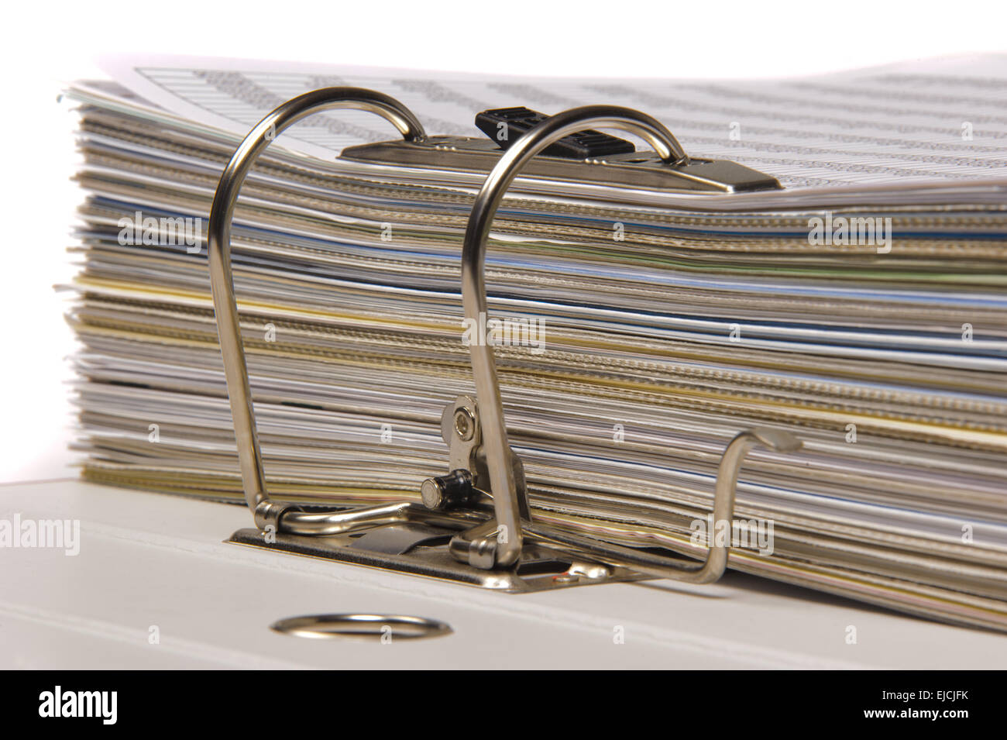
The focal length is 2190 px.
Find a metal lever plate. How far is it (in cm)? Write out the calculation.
Location: (569, 169)
Endpoints: (342, 151), (778, 181)
Size in pixels = sqrt((778 - 342)**2 + (181 - 151)**2) = 437 px
Actual size ~ 7.5 cm
Distance = focal length * actual size / size in pixels = 2190 * 7.5 / 437 = 37.6 cm
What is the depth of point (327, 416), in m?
0.415
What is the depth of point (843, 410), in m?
0.349
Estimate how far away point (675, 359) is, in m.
0.366
